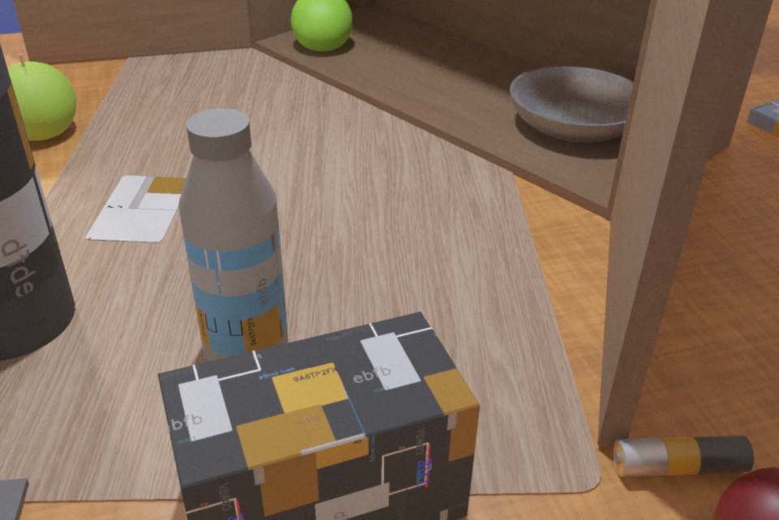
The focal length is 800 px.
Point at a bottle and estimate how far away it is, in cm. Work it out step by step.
Pixel: (231, 239)
Edge pixels: (184, 239), (278, 223)
Apparent span = sqrt((278 - 184)^2 + (239 - 223)^2) = 95 px
Actual span ≈ 4.8 cm
Distance = focal length * actual span / apparent span = 800 * 4.8 / 95 = 40.4 cm
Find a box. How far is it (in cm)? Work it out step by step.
Pixel: (326, 429)
Edge pixels: (176, 468), (480, 407)
Apparent span = sqrt((480 - 176)^2 + (468 - 407)^2) = 310 px
Actual span ≈ 12.4 cm
Distance = focal length * actual span / apparent span = 800 * 12.4 / 310 = 32.0 cm
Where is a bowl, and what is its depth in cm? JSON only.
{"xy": [573, 101], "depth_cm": 71.4}
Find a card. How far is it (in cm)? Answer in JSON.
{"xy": [139, 210], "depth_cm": 58.9}
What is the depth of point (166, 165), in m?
0.64
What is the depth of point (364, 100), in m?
0.74
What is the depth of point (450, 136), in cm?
67.5
